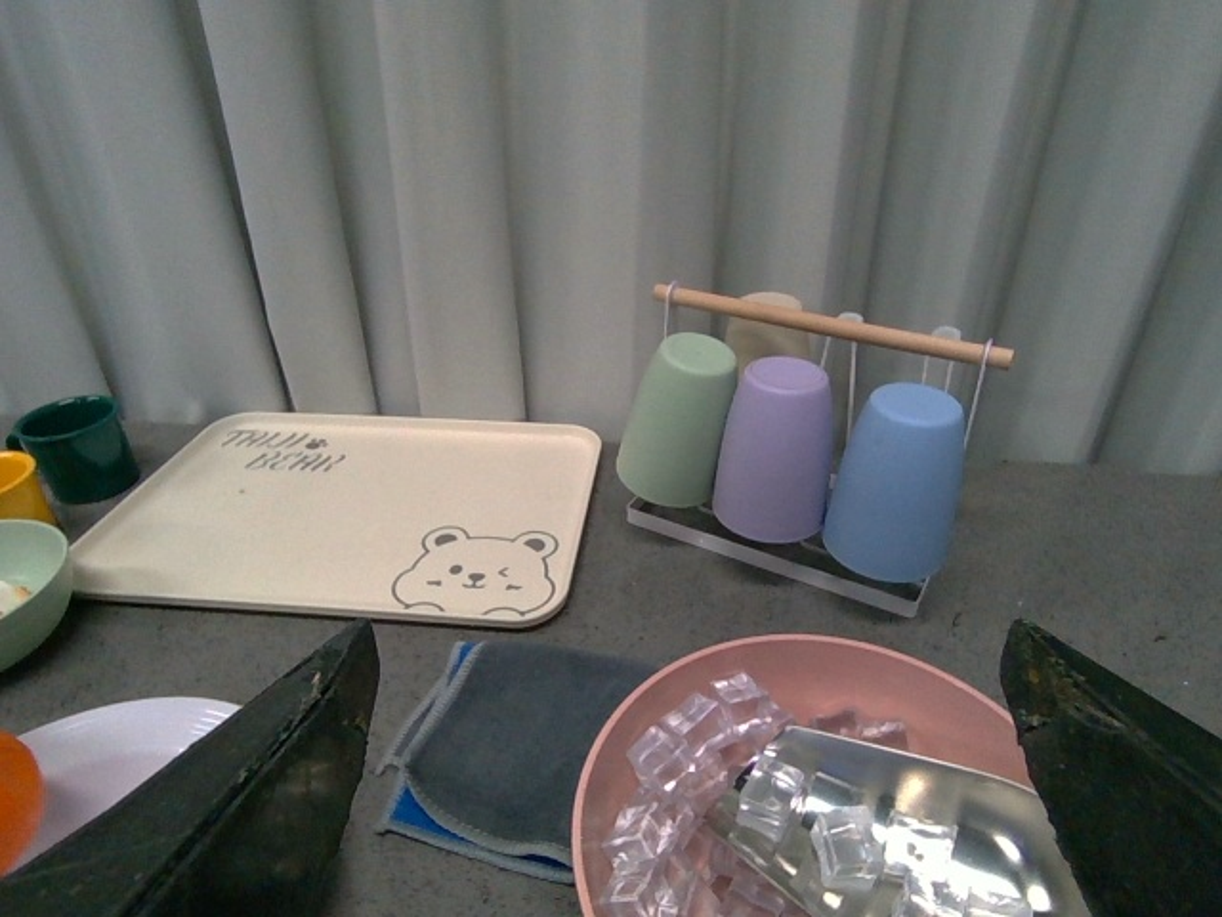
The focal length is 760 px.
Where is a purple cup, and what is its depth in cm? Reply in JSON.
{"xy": [774, 467], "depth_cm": 47.8}
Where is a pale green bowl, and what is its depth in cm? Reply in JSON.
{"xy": [35, 562], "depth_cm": 52.3}
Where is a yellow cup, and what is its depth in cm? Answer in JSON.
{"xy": [23, 501], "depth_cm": 56.4}
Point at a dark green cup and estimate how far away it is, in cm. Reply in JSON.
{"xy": [73, 438], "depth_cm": 62.2}
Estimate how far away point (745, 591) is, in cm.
54.4
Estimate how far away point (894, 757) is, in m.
0.31
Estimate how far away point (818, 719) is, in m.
0.35
